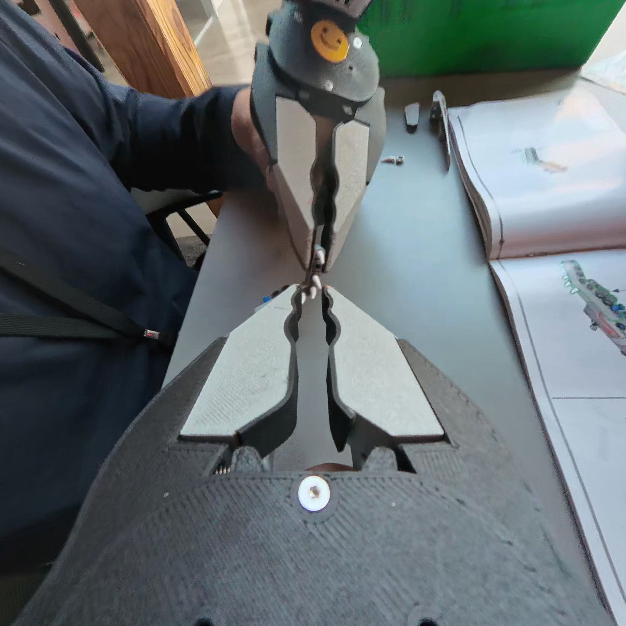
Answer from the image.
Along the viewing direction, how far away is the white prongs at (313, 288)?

I'd estimate 168 mm.

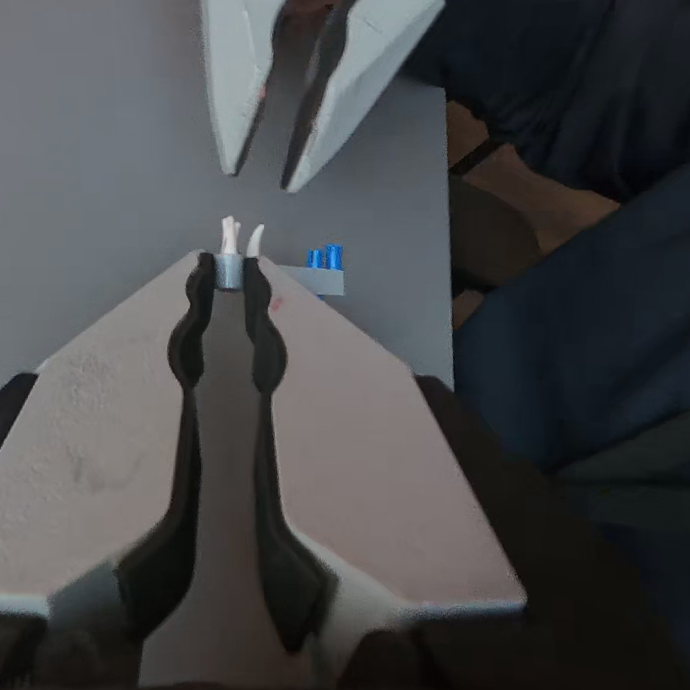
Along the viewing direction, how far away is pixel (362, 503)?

I'd estimate 77 mm.

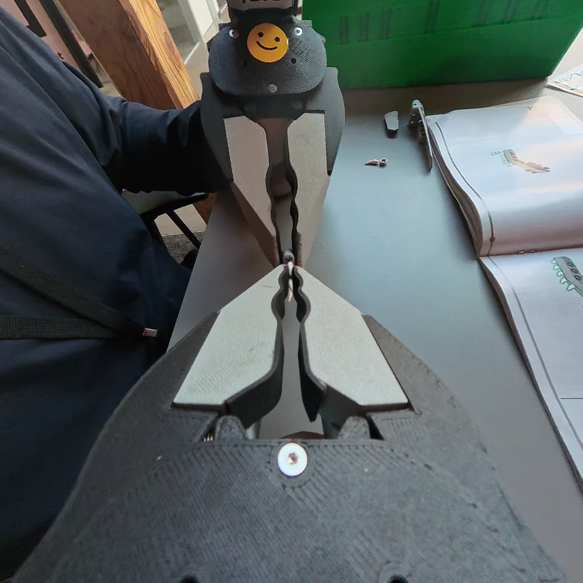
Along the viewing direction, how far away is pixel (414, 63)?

I'd estimate 294 mm.

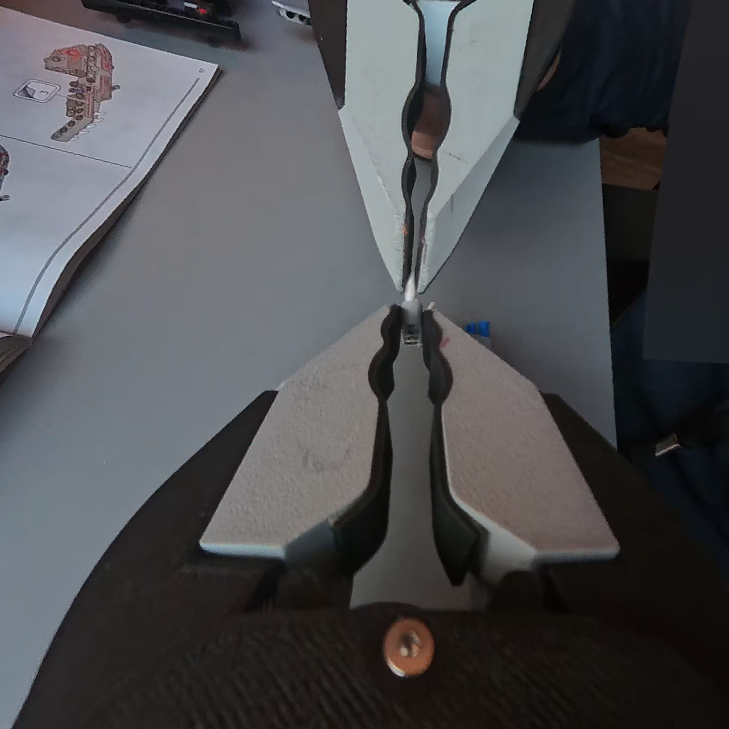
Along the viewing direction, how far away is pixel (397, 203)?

I'd estimate 137 mm.

